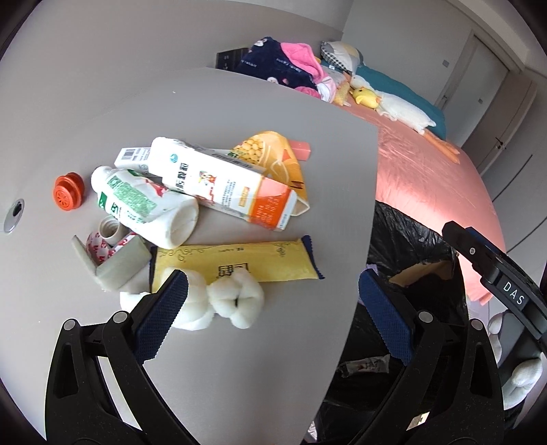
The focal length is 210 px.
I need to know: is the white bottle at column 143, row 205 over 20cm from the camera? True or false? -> False.
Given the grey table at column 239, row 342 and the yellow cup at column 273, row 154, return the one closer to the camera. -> grey table
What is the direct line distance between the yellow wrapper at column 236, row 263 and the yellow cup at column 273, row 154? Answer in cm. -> 12.8
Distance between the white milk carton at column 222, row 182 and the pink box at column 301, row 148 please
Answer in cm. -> 14.3
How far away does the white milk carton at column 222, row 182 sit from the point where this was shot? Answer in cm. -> 16.7
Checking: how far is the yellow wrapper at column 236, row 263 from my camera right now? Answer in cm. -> 16.3
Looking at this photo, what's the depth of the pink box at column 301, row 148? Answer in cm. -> 26.9
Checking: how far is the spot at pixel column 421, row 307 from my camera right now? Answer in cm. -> 41.8
